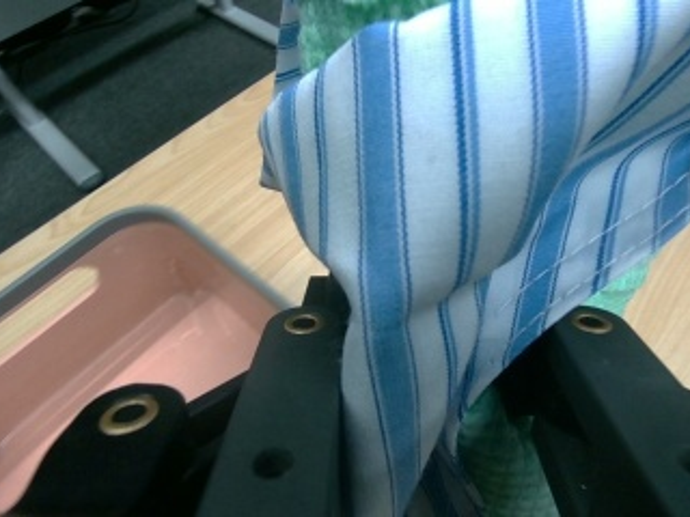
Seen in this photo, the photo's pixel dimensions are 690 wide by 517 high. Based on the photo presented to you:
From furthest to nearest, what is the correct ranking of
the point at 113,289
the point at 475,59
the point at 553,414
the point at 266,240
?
the point at 266,240
the point at 113,289
the point at 553,414
the point at 475,59

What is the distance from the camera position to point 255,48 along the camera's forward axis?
1508 millimetres

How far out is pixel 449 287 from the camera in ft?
0.201

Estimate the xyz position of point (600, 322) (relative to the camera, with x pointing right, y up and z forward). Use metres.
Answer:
(0.043, -0.011, 0.075)

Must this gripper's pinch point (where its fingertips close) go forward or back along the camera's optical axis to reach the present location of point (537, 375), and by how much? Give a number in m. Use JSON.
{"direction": "back", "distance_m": 0.034}

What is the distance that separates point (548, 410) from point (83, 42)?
1.929 metres

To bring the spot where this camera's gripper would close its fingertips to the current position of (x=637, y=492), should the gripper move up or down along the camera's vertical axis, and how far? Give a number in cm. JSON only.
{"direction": "down", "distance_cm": 1.9}

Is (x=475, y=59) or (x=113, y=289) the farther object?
(x=113, y=289)

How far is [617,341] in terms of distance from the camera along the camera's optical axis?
69 mm

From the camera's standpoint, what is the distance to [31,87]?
149.3 centimetres

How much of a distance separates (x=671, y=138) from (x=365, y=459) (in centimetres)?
6.5

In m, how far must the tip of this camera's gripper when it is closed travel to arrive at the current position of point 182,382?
0.255

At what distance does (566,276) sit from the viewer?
0.231ft

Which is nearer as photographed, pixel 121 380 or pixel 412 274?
pixel 412 274

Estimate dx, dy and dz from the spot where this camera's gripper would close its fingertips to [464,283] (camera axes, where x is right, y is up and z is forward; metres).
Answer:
(-0.004, 0.003, -0.049)

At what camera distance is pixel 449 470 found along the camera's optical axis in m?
0.080

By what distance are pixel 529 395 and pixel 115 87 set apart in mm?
1651

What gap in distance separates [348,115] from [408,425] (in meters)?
0.044

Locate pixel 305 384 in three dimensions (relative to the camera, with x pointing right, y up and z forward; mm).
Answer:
(-5, -18, 66)

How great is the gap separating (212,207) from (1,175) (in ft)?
3.897

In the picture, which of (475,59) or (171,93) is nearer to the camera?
(475,59)

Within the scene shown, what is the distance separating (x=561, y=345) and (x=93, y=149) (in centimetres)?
146.7

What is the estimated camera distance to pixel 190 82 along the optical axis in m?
1.441

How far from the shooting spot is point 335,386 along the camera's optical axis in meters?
0.065

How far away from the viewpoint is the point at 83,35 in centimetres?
163.5

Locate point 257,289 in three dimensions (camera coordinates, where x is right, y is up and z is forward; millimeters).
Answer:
(-49, -18, 271)

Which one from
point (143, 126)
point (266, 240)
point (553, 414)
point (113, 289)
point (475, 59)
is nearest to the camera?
point (475, 59)
